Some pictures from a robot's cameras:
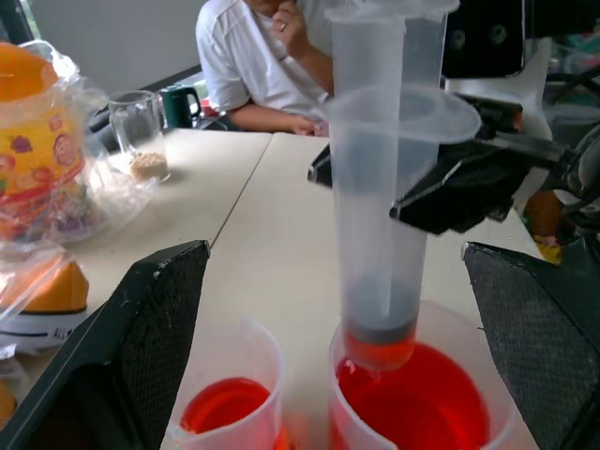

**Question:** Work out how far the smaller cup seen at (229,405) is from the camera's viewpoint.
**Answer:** 24.1 cm.

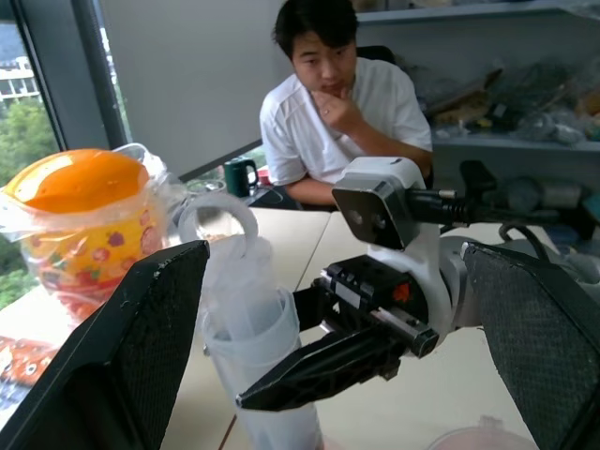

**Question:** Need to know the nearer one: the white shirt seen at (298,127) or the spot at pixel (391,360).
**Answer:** The spot at pixel (391,360).

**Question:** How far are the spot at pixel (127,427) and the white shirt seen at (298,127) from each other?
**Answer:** 99.7 cm.

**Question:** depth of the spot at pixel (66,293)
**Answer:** 42.1 cm.

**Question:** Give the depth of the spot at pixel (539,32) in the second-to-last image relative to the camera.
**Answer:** 14.3 cm.

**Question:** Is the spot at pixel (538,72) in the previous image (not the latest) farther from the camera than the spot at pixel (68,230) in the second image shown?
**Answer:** No.

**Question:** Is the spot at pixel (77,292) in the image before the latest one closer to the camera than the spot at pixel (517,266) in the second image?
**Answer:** No.

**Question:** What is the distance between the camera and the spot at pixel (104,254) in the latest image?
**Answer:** 41.0 cm.

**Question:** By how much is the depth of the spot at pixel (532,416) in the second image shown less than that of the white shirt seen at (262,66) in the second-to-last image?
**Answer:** 89.1 cm.

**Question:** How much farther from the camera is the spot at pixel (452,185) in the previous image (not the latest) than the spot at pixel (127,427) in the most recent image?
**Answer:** 5.4 cm.

